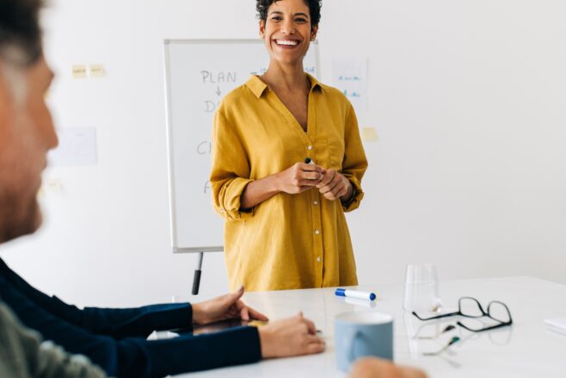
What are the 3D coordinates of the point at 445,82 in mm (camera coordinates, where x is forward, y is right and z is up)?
(3894, 1006, 664)

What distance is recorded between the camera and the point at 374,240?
12.5 feet

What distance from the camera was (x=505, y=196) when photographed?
13.1 feet

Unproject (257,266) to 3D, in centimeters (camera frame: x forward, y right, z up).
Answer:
(202, -9, -26)

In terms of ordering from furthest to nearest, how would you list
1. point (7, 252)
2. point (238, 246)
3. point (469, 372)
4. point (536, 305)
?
point (7, 252), point (238, 246), point (536, 305), point (469, 372)

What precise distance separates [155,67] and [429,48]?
1.70 m

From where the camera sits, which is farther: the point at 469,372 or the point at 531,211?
the point at 531,211

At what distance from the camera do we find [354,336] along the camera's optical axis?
1.03 metres

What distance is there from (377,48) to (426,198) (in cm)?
98

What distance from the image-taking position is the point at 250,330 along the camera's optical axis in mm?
1143

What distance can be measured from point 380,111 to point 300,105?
1730 millimetres

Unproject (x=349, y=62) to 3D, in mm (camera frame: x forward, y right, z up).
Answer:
(3774, 403, 773)

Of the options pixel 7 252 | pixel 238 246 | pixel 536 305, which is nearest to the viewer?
pixel 536 305

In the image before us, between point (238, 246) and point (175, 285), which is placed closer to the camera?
point (238, 246)

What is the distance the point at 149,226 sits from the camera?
12.0 feet

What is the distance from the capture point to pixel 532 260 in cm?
401

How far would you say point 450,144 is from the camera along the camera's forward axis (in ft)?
12.8

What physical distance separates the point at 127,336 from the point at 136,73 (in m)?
2.53

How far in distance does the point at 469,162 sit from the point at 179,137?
184 cm

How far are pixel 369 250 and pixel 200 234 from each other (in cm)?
111

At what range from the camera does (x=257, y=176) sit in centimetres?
208

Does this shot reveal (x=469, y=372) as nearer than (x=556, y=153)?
Yes

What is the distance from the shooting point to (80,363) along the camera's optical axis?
791 mm
